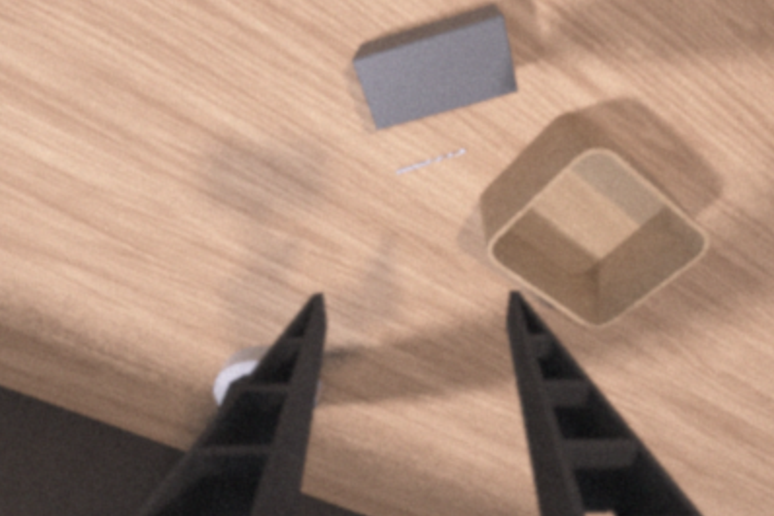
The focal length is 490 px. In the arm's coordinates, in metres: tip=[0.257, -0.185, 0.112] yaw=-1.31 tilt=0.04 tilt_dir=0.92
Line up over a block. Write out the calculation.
Block: at (436, 67)
Where the gripper would land: (422, 109)
Gap right in the picture ≈ 0.008 m
Gap up in the picture ≈ 0.037 m
Picture right, in the arm's axes = (cos(yaw), sin(yaw)) = (cos(-1.31), sin(-1.31)) = (0.258, -0.966)
Picture up, in the arm's axes = (-sin(yaw), cos(yaw)) = (0.966, 0.258)
Move = gap right × picture right + gap up × picture up = 0.008 × (0.258, -0.966) + 0.037 × (0.966, 0.258) = (0.038, 0.002) m
Target = tip + move = (0.257, -0.185) + (0.038, 0.002) = (0.295, -0.183) m
Length of the move = √(0.038² + 0.002²) = 0.038 m
Lined up before moving (within 0.02 m)? 0.038 ≥ 0.02, so no
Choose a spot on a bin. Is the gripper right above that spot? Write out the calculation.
Bin: at (586, 222)
Where the gripper would land: (422, 109)
Gap right in the picture ≈ 0.119 m
Gap up in the picture ≈ -0.085 m
Picture right, in the arm's axes = (cos(yaw), sin(yaw)) = (cos(-1.31), sin(-1.31)) = (0.258, -0.966)
Picture up, in the arm's axes = (-sin(yaw), cos(yaw)) = (0.966, 0.258)
Move = gap right × picture right + gap up × picture up = 0.119 × (0.258, -0.966) + (-0.085) × (0.966, 0.258) = (-0.051, -0.137) m
Target = tip + move = (0.257, -0.185) + (-0.051, -0.137) = (0.206, -0.322) m
Length of the move = √((-0.051)² + (-0.137)²) = 0.146 m
Lined up (within 0.02 m)? 0.146 ≥ 0.02, so no
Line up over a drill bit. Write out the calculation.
Drill bit: at (428, 162)
Where the gripper would land: (422, 109)
Gap right in the picture ≈ 0.004 m
Gap up in the picture ≈ -0.037 m
Picture right, in the arm's axes = (cos(yaw), sin(yaw)) = (cos(-1.31), sin(-1.31)) = (0.258, -0.966)
Picture up, in the arm's axes = (-sin(yaw), cos(yaw)) = (0.966, 0.258)
Move = gap right × picture right + gap up × picture up = 0.004 × (0.258, -0.966) + (-0.037) × (0.966, 0.258) = (-0.035, -0.013) m
Target = tip + move = (0.257, -0.185) + (-0.035, -0.013) = (0.222, -0.198) m
Length of the move = √((-0.035)² + (-0.013)²) = 0.037 m
Lined up before moving (within 0.02 m)? 0.037 ≥ 0.02, so no
